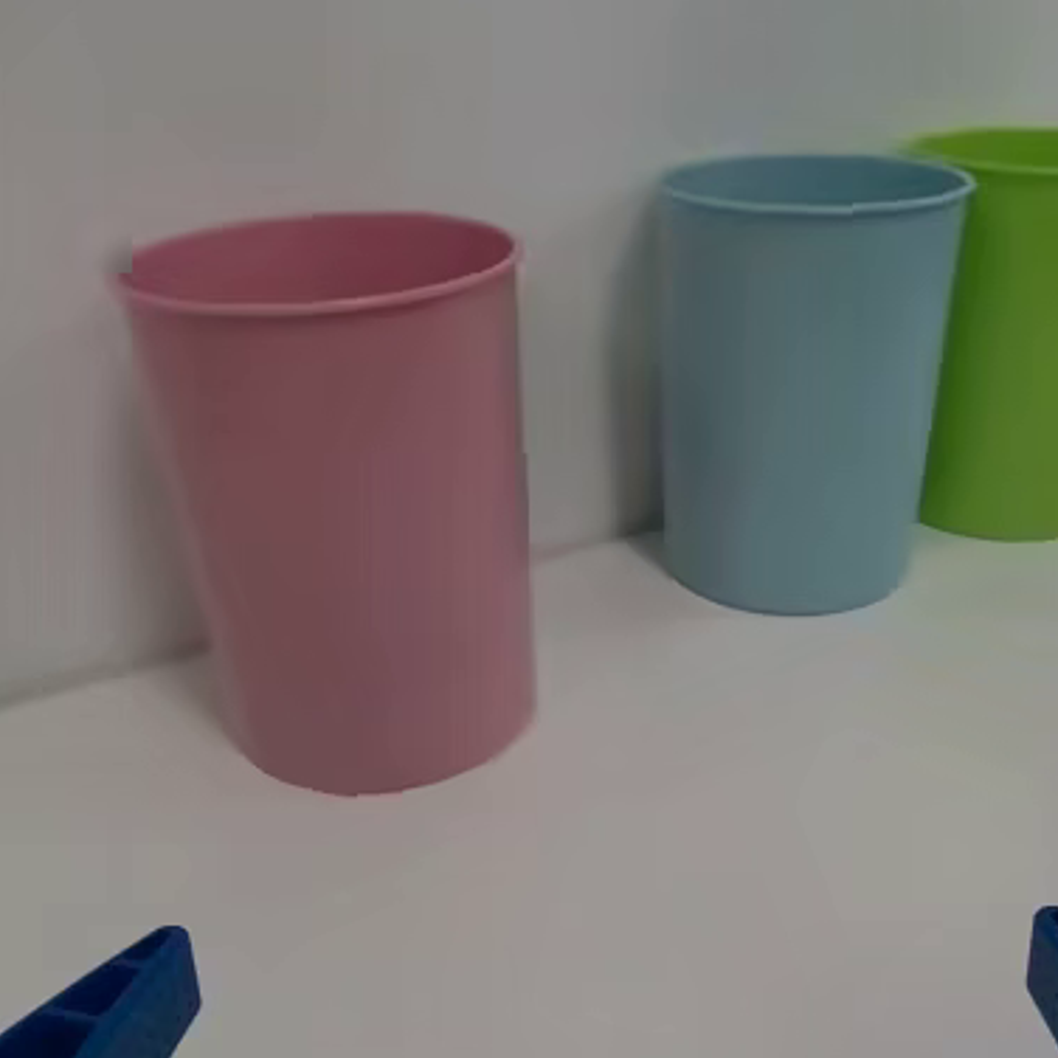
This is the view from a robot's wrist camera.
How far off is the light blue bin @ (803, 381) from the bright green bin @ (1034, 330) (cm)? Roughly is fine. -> about 16 centimeters
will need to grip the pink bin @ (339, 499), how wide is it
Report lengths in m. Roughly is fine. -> about 0.14 meters
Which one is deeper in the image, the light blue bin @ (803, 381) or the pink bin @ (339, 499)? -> the light blue bin
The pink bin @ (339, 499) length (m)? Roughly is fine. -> about 0.27 meters
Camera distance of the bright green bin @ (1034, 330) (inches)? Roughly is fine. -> about 24 inches
